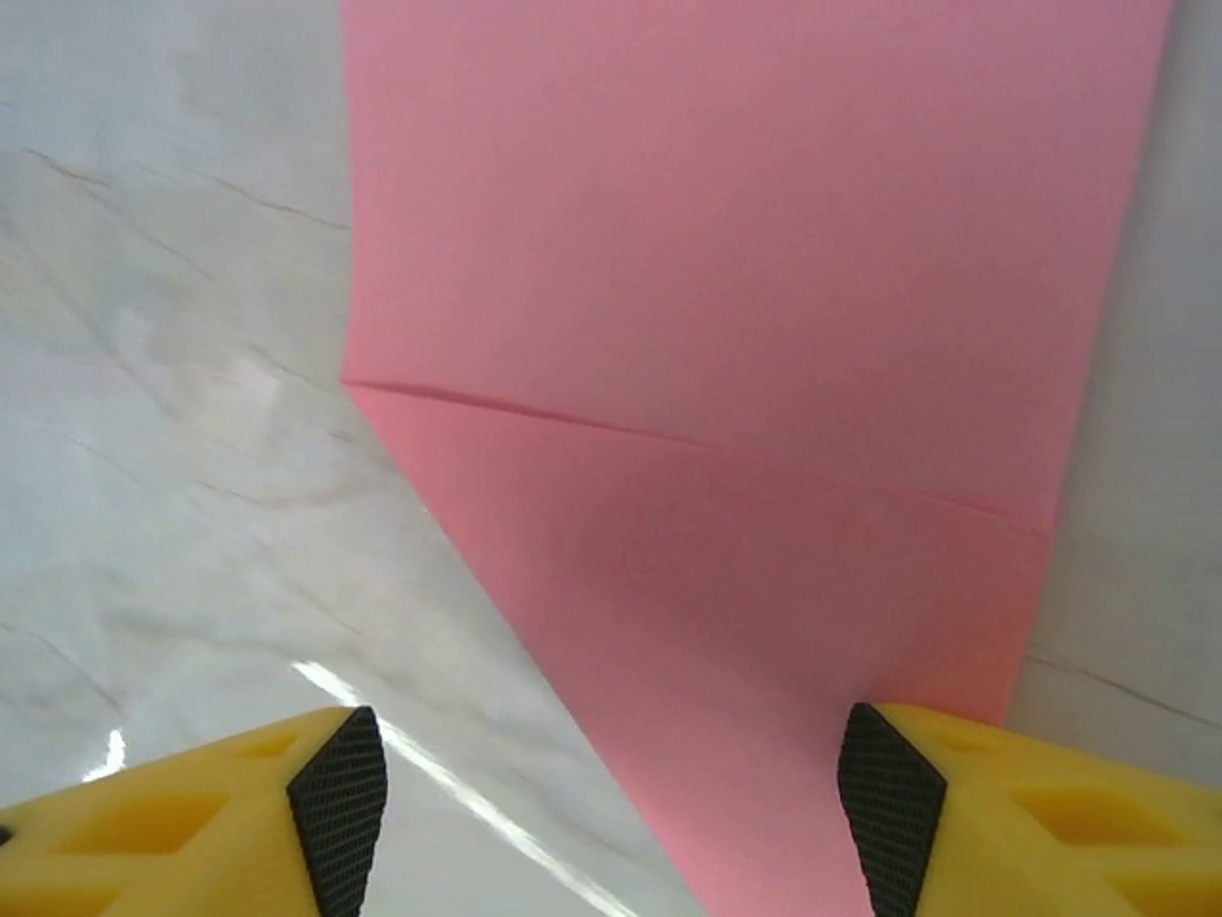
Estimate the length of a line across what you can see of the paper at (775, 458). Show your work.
True span ≈ 8.8 cm
Edges: (394, 458), (1064, 458)
Span in the image = 1064 - 394 = 670 px
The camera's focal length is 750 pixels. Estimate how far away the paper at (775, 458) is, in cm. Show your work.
Distance = focal length · true span / span in the image = 750 · 8.8 / 670 = 9.9 cm
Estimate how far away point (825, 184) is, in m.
0.083
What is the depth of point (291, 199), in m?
0.113
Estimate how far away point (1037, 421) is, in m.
0.079
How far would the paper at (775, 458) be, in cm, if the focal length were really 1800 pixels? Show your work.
Distance = focal length · true span / span in the image = 1800 · 8.8 / 670 = 23.6 cm
